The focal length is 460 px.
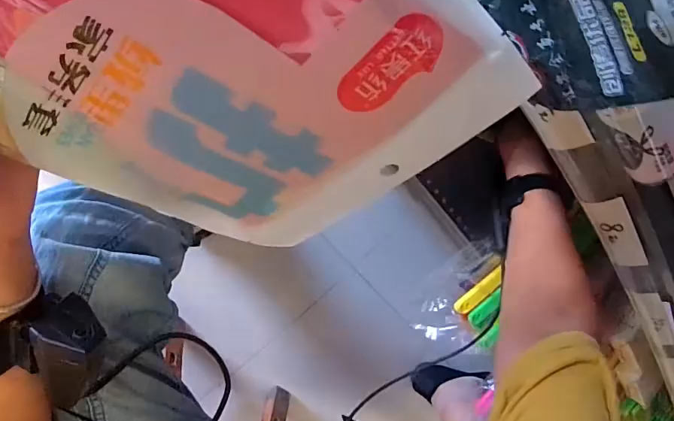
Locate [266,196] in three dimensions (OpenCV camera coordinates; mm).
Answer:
(-32, -6, 206)

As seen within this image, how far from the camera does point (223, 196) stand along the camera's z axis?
0.651 feet

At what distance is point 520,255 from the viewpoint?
0.40 metres

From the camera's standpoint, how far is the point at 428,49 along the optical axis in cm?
16.6

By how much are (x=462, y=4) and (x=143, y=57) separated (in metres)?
0.12

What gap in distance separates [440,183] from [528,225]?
162mm

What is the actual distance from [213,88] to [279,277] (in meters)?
0.58

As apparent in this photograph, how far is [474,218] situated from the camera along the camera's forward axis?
0.57m

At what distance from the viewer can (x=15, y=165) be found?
0.15 metres

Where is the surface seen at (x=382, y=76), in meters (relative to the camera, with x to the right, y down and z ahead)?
(0.018, -0.050, 0.169)

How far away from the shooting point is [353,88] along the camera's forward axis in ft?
0.56

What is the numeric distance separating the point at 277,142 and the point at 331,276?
21.97 inches

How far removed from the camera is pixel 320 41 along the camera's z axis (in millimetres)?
149

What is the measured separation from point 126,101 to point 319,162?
8.5cm

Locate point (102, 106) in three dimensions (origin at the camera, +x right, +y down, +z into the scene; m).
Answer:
(-0.081, -0.034, 0.141)

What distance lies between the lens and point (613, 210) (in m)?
0.32

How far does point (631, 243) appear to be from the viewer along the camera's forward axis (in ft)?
1.08
